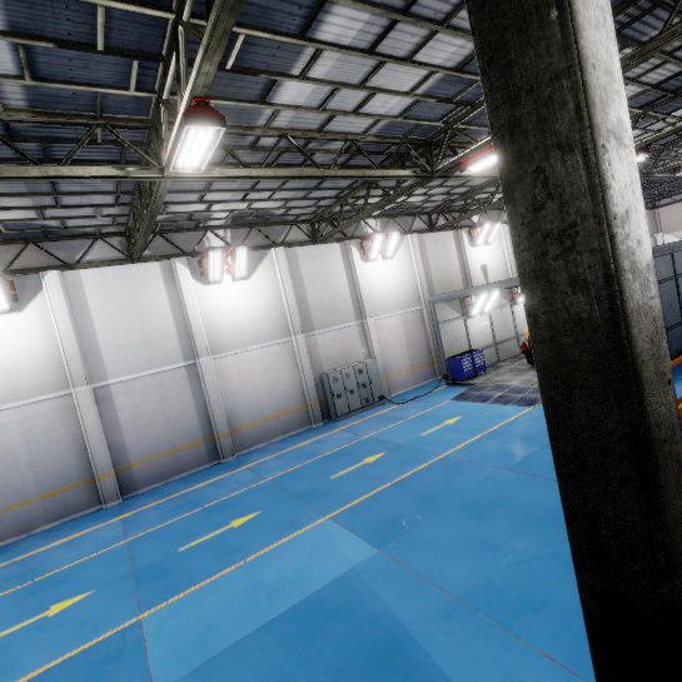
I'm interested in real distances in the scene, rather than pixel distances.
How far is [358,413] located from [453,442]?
6.68 metres

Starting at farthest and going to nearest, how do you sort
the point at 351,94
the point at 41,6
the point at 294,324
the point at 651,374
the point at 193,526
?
the point at 294,324 > the point at 193,526 > the point at 351,94 > the point at 41,6 > the point at 651,374

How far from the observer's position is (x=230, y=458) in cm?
1569

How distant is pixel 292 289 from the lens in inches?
689

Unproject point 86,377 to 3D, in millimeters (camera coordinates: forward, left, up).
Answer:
(13473, 8427, -1210)

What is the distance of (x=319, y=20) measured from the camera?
20.9 ft

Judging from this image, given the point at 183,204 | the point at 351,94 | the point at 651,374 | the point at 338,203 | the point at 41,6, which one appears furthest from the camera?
the point at 338,203

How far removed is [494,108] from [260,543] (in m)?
9.36

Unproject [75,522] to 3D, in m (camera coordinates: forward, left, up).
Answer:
(12.85, 8.40, -5.75)

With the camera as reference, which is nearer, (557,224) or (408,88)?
(557,224)

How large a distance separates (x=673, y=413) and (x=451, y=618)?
17.4ft

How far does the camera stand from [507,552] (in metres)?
6.77

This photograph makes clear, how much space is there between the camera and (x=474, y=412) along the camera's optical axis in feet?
48.3

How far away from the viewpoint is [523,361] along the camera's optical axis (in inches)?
812

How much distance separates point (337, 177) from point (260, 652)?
9807mm

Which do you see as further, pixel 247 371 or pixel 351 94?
pixel 247 371

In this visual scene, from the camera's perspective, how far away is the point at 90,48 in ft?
19.3

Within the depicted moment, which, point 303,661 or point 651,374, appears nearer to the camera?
point 651,374

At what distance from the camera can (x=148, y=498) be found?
13509mm

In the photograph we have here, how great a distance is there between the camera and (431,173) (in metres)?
12.0

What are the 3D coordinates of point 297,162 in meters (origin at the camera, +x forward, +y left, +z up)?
(11.70, 1.27, 5.20)

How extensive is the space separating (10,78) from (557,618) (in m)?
11.0

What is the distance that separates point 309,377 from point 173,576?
10.0m
